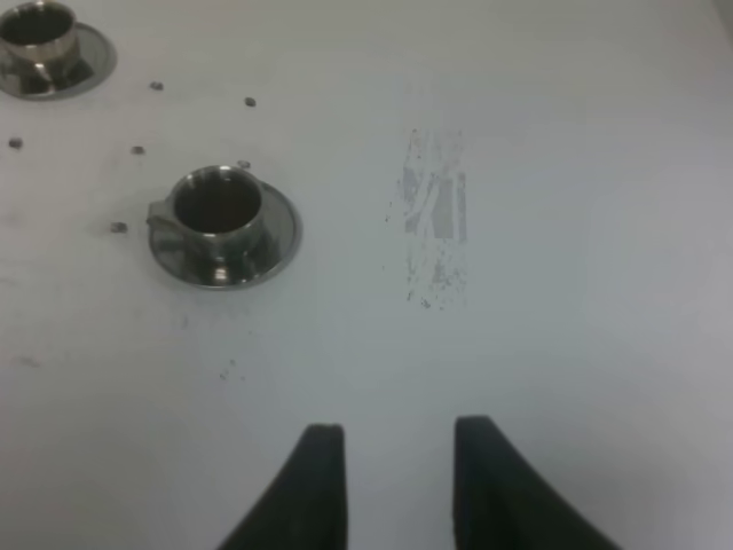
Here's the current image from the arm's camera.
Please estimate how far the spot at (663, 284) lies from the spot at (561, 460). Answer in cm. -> 15.1
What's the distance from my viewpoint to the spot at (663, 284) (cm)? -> 45.9
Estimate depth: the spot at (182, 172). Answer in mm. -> 494
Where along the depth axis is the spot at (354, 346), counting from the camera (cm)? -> 41.7
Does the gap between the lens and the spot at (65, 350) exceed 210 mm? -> Yep
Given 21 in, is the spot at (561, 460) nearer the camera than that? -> Yep
